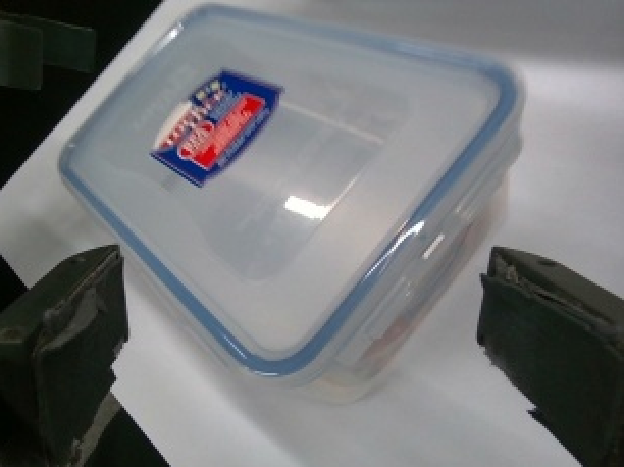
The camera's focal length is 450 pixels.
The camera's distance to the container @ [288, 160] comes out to 15 cm.
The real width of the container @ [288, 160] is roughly 12 cm.
